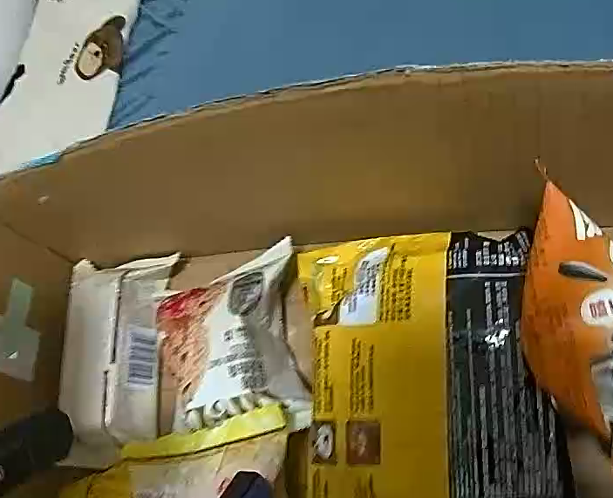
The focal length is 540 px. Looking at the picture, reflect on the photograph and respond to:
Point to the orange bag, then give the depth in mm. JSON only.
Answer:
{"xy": [581, 311], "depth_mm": 159}

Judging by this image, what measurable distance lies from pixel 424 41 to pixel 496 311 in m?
0.600

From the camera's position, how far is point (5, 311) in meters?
0.257

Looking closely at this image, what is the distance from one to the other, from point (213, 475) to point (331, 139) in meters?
0.149

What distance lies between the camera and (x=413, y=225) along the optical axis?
0.808 feet

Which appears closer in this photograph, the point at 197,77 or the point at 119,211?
the point at 119,211

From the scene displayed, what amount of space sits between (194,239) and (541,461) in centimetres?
20.2

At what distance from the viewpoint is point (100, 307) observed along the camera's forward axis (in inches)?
11.51

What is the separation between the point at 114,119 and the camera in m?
1.012

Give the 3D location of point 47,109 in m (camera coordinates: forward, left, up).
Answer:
(1.032, 0.565, 0.306)

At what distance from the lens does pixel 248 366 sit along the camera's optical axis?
23.7 centimetres

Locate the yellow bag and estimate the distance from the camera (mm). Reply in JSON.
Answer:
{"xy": [371, 425], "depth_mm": 202}

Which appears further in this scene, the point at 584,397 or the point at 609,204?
the point at 609,204

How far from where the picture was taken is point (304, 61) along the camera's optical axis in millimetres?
796

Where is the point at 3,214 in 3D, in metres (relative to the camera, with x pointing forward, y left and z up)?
(0.258, 0.165, 0.025)

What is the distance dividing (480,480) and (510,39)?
0.623 meters

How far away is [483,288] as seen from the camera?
207 millimetres

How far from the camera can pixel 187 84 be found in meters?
0.923

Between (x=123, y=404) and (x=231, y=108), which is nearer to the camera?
(x=231, y=108)
